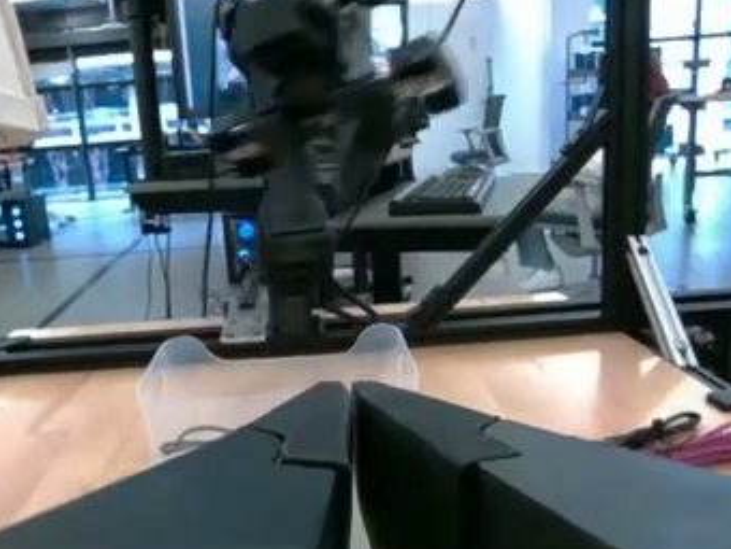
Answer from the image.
how far away is the spot at (312, 82) from the camera in this shot
[meters]
0.47 m

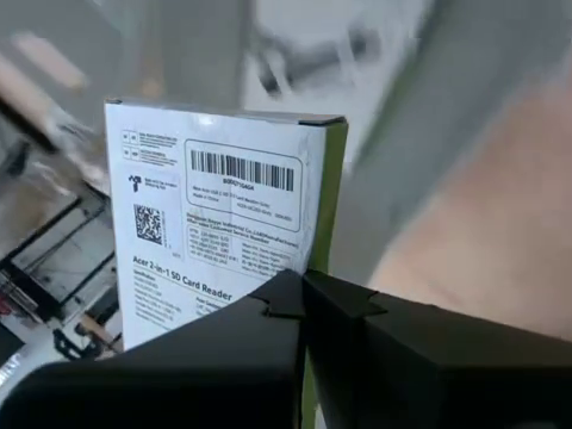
how far away is the spot at (548, 153) from the camera in this shot
[meters]
0.19 m

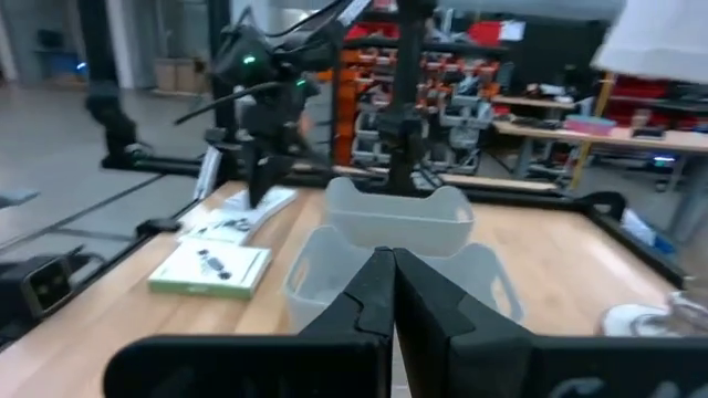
how far away is the spot at (126, 128) from the camera in this shot
[meters]
0.73 m

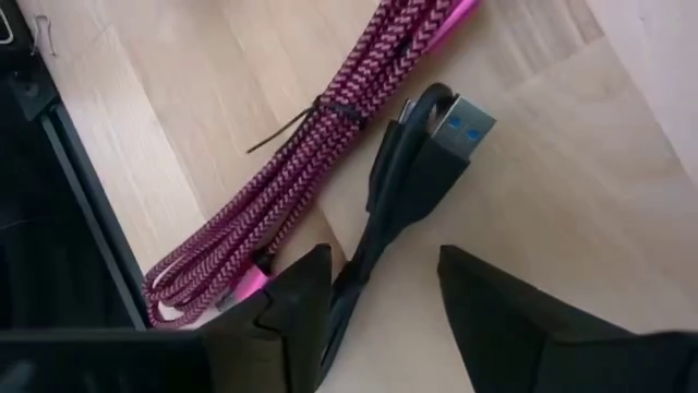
how far away is the spot at (298, 344) from the camera in this shot
[meters]
0.07 m

